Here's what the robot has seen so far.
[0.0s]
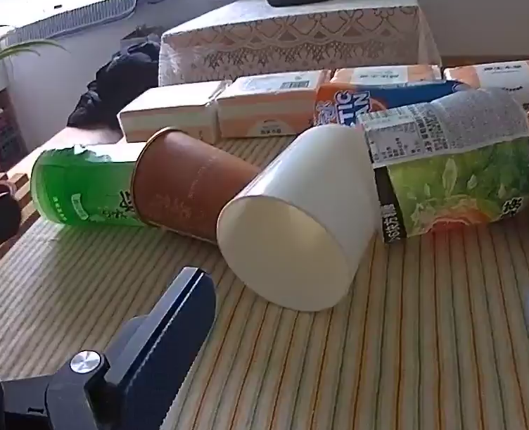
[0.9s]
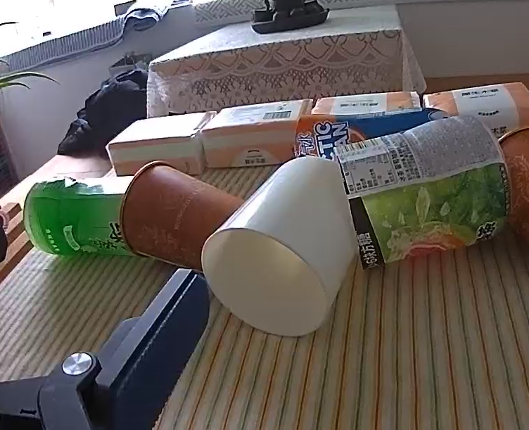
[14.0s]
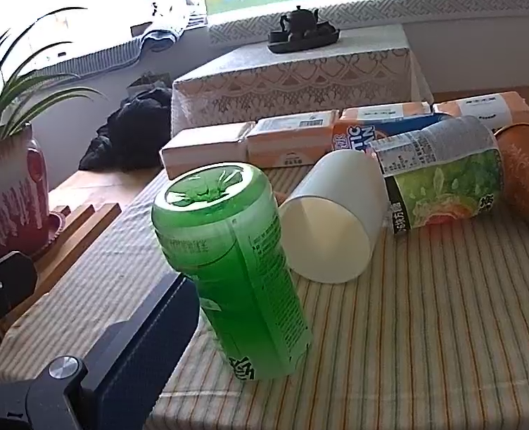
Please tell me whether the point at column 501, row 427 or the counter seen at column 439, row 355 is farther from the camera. The counter seen at column 439, row 355 is further.
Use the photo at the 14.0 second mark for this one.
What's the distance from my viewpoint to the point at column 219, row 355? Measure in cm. 27.8 cm from the camera.
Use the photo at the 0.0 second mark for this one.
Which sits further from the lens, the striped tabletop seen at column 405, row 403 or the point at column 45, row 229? The point at column 45, row 229 lies farther out.
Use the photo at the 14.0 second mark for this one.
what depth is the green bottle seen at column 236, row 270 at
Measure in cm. Around 21.2 cm.
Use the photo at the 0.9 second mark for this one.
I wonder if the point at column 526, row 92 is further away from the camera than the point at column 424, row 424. yes
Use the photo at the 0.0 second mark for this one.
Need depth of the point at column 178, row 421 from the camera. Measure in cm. It's 19.0 cm away.
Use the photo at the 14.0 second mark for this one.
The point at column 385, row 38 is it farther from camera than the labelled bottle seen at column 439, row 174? yes
